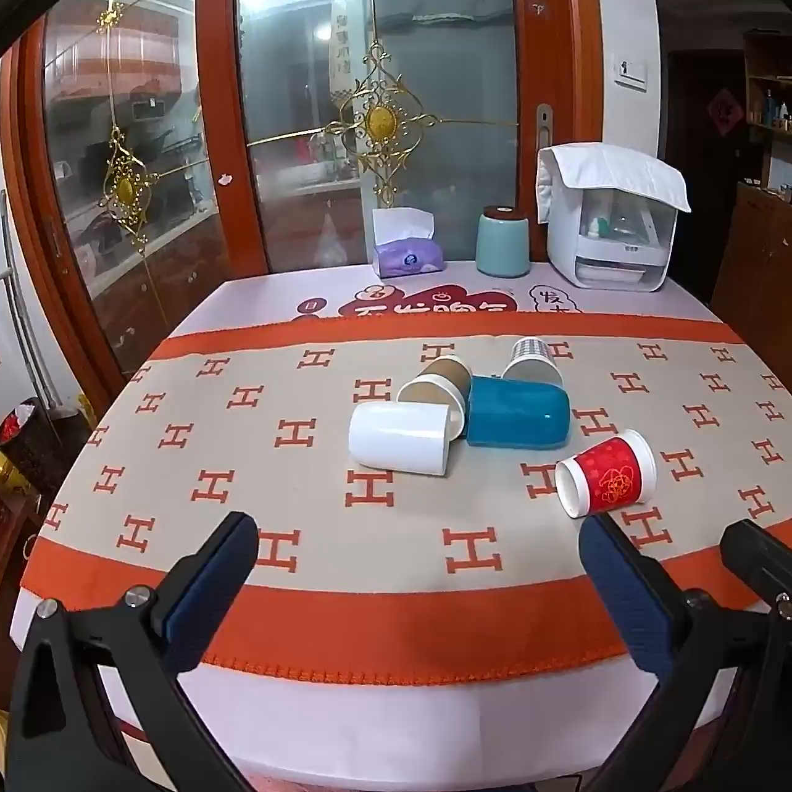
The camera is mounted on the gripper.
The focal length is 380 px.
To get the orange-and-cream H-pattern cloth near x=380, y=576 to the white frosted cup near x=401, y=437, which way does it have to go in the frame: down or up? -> Up
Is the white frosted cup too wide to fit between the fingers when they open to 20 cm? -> No
